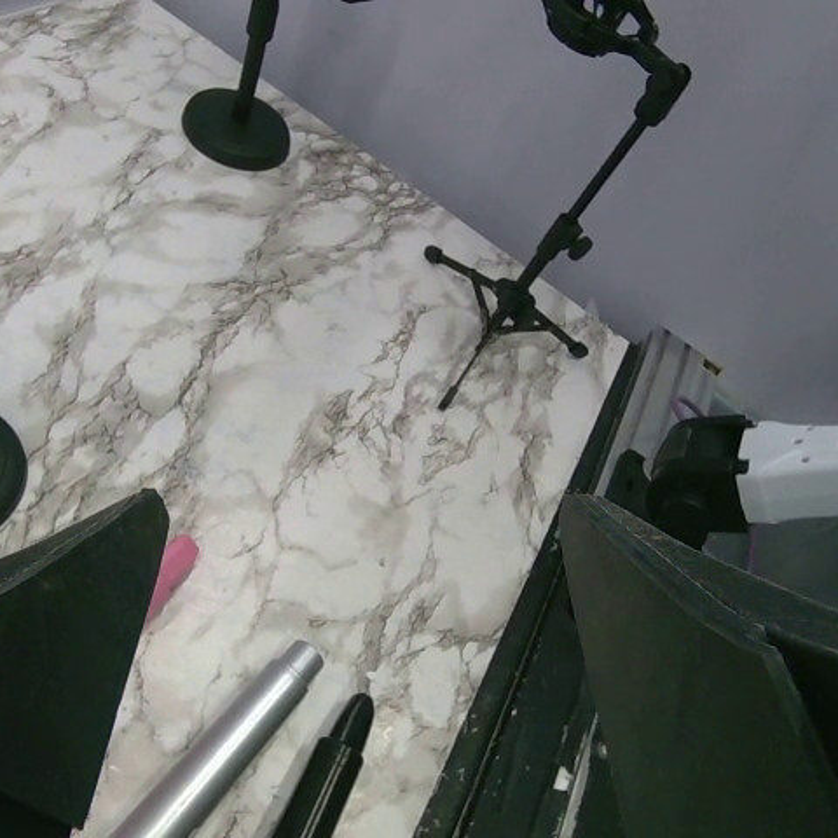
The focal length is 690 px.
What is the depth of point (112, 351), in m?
0.519
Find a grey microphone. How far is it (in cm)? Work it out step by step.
Pixel: (187, 795)
Edge pixels: (201, 733), (243, 770)
Size in pixels = √((243 - 201)² + (770 - 733)²) = 56 px
Real size ≈ 3.1 cm
Distance from the camera = focal length × real size / size in pixels = 690 × 3.1 / 56 = 38.2 cm
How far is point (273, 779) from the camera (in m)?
0.409
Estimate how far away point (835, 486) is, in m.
0.449
